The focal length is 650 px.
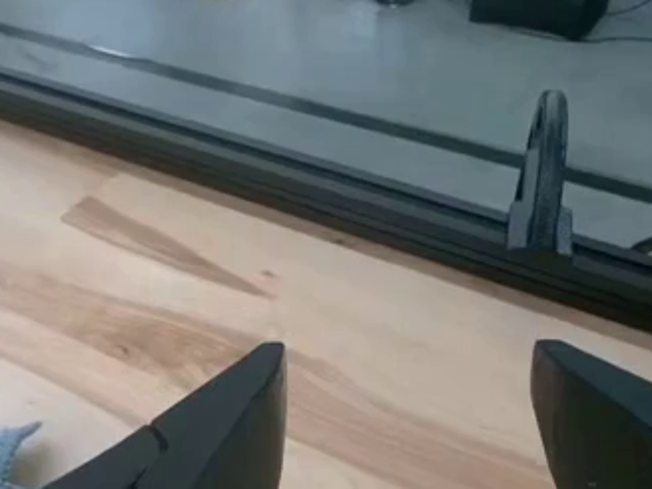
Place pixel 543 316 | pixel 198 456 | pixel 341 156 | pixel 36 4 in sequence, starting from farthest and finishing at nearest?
pixel 36 4 → pixel 341 156 → pixel 543 316 → pixel 198 456

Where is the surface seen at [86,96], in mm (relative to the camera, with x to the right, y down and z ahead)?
(-119, -73, 327)

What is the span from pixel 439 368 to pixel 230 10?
263.6 cm

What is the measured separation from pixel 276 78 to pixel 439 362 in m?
2.07

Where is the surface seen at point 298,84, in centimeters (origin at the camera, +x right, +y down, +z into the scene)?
(-9.1, -52.7, 215.7)

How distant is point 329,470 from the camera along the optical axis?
7.57 inches

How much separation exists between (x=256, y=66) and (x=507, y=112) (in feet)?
2.86

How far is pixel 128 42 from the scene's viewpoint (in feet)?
7.95

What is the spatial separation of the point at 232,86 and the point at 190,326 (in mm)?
2011

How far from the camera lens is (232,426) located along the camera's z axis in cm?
7.5

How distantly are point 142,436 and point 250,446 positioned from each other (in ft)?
0.05

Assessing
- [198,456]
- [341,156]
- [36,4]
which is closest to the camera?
[198,456]

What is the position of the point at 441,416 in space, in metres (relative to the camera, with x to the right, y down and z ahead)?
(0.037, 0.055, 0.206)

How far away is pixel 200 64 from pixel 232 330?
219.1 centimetres

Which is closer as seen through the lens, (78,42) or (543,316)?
(543,316)

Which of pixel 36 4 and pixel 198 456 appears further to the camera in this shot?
pixel 36 4

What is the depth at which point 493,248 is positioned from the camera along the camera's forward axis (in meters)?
0.25

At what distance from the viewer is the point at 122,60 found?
2.32 meters

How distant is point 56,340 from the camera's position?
23.1 cm

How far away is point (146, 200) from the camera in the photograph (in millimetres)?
293

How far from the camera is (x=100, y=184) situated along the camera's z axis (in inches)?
11.90

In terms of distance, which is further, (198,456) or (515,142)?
(515,142)

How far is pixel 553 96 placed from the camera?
0.27 meters
